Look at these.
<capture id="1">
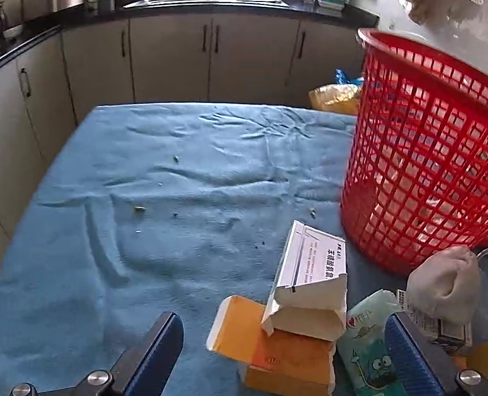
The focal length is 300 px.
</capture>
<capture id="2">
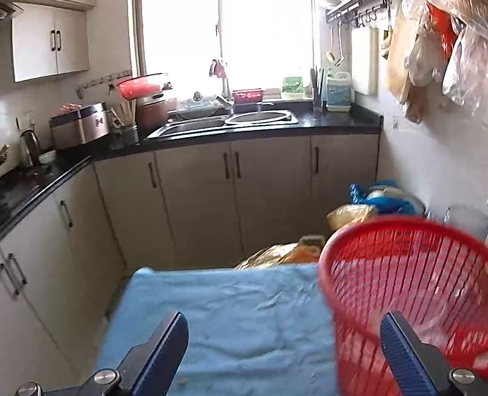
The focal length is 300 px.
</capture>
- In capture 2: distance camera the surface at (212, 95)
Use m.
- 1.781 meters.
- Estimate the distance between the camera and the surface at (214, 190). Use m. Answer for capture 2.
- 1.443 meters.
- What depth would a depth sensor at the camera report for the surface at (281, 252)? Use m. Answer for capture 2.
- 0.888 meters.
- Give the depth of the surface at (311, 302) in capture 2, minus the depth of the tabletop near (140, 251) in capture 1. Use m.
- 0.201 meters.
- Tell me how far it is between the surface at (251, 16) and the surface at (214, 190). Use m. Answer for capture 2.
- 1.126 meters.
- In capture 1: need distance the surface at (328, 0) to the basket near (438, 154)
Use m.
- 1.638 meters.
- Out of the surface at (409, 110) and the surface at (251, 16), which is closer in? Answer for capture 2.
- The surface at (409, 110).
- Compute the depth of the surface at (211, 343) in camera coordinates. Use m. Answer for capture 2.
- 0.396 meters.
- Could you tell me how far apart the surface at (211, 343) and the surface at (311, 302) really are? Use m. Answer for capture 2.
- 0.173 meters.
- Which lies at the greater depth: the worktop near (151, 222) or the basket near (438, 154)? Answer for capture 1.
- The worktop.
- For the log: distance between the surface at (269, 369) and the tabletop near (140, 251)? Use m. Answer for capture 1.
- 0.150 meters.
